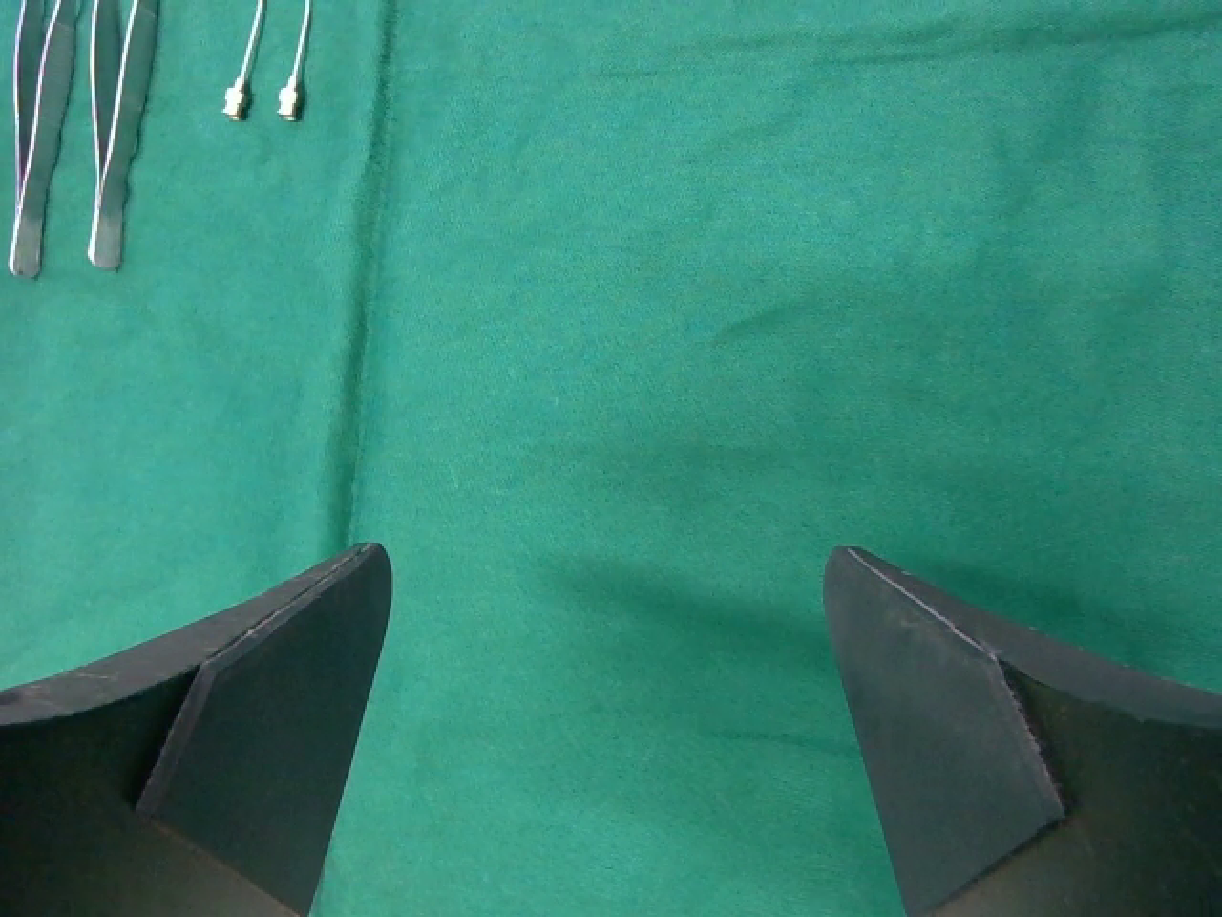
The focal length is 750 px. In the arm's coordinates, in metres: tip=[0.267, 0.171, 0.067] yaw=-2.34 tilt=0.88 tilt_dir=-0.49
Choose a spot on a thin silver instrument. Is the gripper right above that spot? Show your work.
Thin silver instrument: at (44, 56)
Where the gripper would land: (670, 516)
Offset right in the image ≈ -0.234 m
Offset up in the image ≈ 0.161 m
Image right, in the arm's axes = (cos(yaw), sin(yaw)) = (cos(-2.34), sin(-2.34)) = (-0.696, -0.718)
Image up, in the arm's axes = (-sin(yaw), cos(yaw)) = (0.718, -0.696)
Move = offset right × image right + offset up × image up = -0.234 × (-0.696, -0.718) + 0.161 × (0.718, -0.696) = (0.278, 0.056) m
Target = tip + move = (0.267, 0.171) + (0.278, 0.056) = (0.545, 0.227) m
Distance to move = √(0.278² + 0.056²) = 0.284 m
Lined up (within 0.02 m)? 0.284 ≥ 0.02, so no
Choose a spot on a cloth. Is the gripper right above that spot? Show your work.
Cloth: at (613, 310)
Where the gripper would land: (670, 516)
Offset right in the image ≈ -0.017 m
Offset up in the image ≈ 0.058 m
Image right, in the arm's axes = (cos(yaw), sin(yaw)) = (cos(-2.34), sin(-2.34)) = (-0.696, -0.718)
Image up, in the arm's axes = (-sin(yaw), cos(yaw)) = (0.718, -0.696)
Move = offset right × image right + offset up × image up = -0.017 × (-0.696, -0.718) + 0.058 × (0.718, -0.696) = (0.053, -0.028) m
Target = tip + move = (0.267, 0.171) + (0.053, -0.028) = (0.320, 0.143) m
Distance to move = √(0.053² + (-0.028)²) = 0.060 m
Lined up (within 0.02 m)? 0.060 ≥ 0.02, so no
